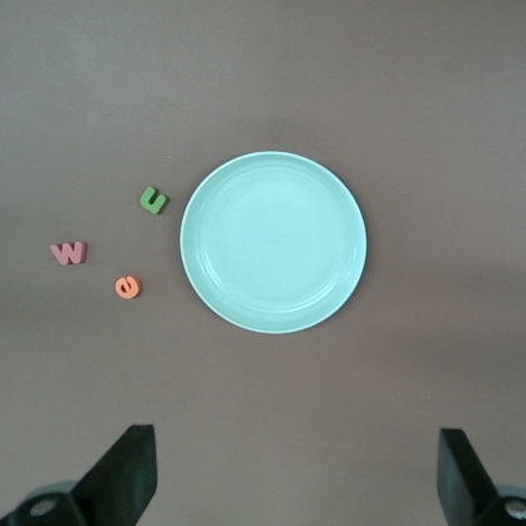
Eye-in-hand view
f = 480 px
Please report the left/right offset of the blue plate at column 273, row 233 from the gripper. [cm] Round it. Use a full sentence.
Measured sideways from the fingers, the position of the blue plate at column 273, row 233 is 5 centimeters left.

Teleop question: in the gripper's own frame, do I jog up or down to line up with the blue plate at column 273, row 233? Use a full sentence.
For pointing at the blue plate at column 273, row 233, the required vertical shift in the gripper frame is up.

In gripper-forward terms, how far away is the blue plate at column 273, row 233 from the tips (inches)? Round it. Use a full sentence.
The blue plate at column 273, row 233 lies ahead of the gripper tips, along the gripper axis, by 15 inches.

